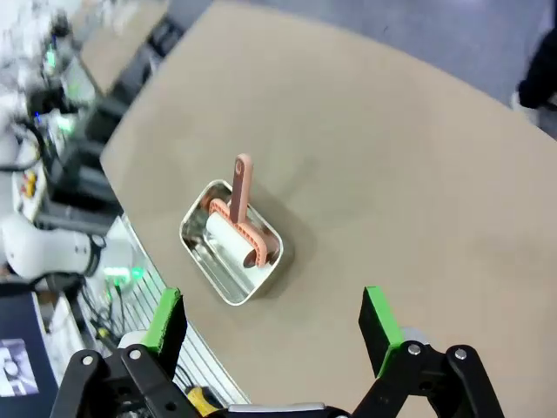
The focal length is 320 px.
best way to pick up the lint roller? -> Grip it by the pink handle and lift it straight up, keeping off the white roll.
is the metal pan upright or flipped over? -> The metal pan is upright, with its open side facing up.
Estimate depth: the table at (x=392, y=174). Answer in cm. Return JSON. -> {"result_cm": 42.3}
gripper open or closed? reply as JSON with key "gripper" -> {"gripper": "open"}
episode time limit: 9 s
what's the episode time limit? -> 9 s
